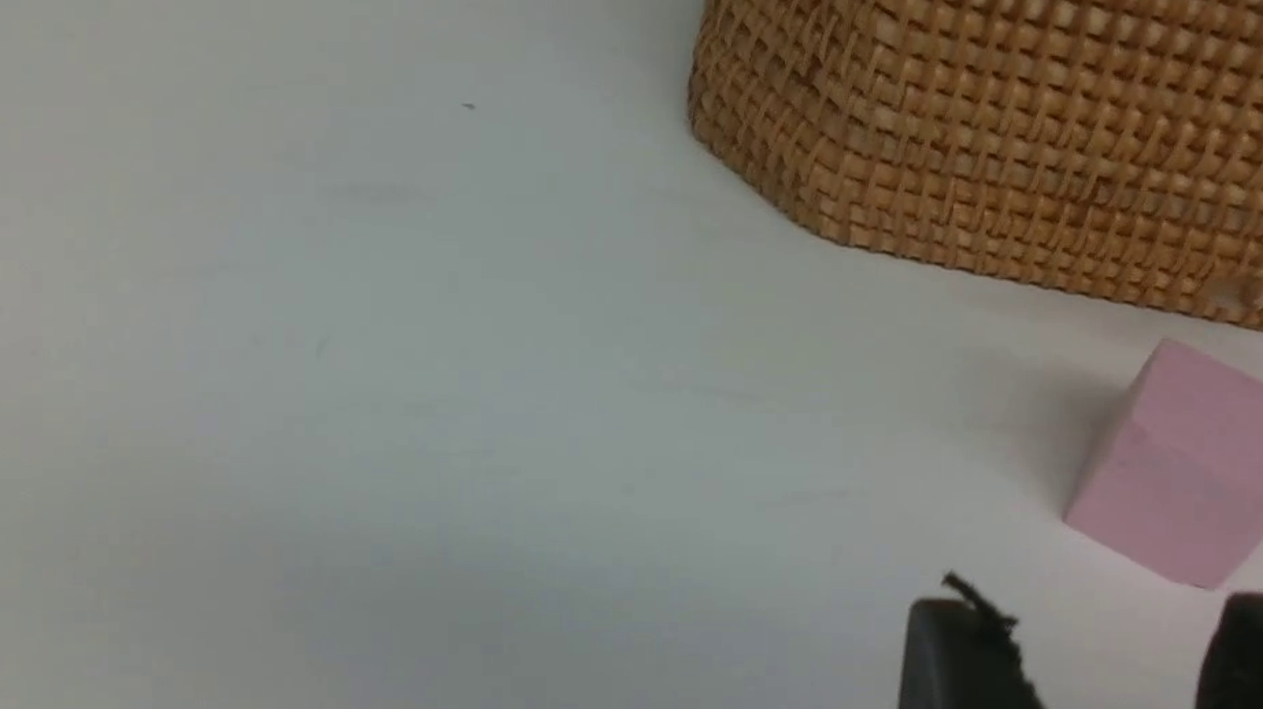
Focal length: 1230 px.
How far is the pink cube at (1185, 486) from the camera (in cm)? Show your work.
True size ≈ 4.7 cm
Opposite edges: (1143, 566), (1246, 374)
Size in the image = √((1246 - 1143)² + (566 - 374)²) = 218 px
Depth = focal length × true size / size in the image = 1230 × 4.7 / 218 = 26.5 cm
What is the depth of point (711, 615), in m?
0.241
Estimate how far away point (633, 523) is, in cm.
25.4
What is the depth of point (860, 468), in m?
0.276
